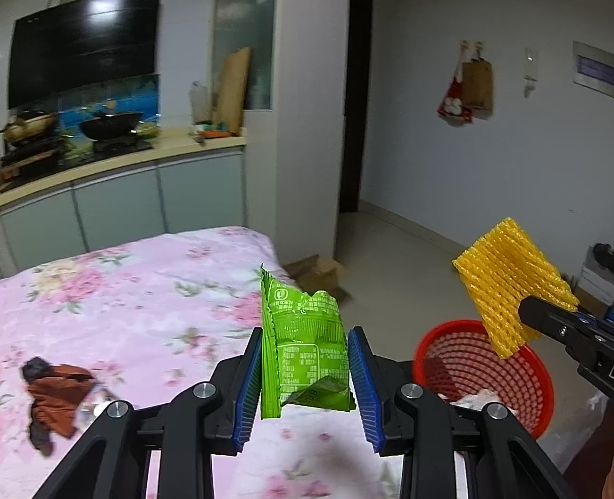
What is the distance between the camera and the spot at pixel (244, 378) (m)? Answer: 0.08 m
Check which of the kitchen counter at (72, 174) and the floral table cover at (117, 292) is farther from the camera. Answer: the kitchen counter
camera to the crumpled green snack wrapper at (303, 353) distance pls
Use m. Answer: 0.10 m
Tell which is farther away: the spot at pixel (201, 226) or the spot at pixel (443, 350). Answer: the spot at pixel (201, 226)
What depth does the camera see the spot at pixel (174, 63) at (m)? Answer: 1.25 m
